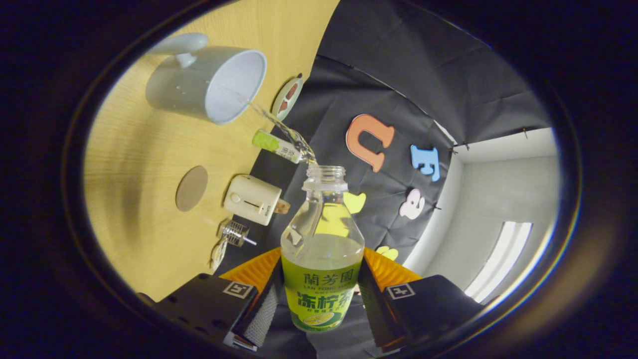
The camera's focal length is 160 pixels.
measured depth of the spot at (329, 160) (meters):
0.81
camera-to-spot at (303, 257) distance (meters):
0.10
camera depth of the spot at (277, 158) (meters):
0.72
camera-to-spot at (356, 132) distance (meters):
0.82
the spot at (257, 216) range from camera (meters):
0.48
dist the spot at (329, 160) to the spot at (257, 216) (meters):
0.48
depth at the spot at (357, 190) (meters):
0.89
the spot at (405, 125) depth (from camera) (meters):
0.90
